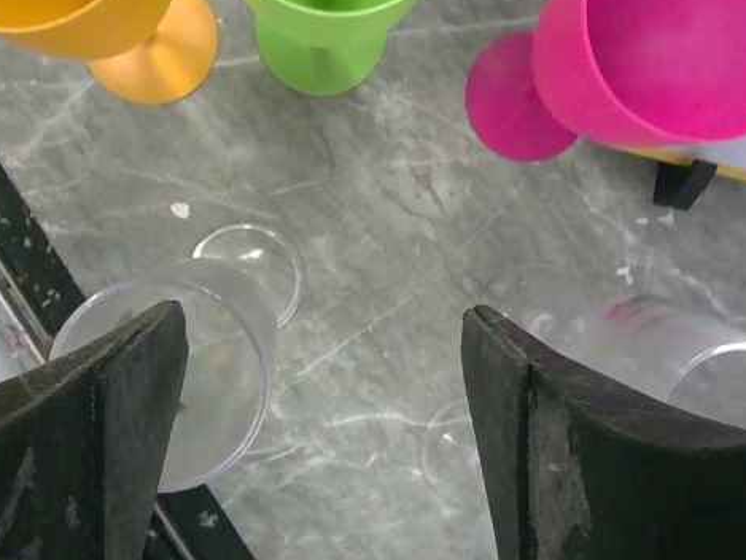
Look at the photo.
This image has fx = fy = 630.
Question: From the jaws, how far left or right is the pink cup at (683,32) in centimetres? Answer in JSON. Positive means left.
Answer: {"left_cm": -14.5}

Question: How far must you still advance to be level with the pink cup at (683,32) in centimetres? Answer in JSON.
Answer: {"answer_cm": 15.3}

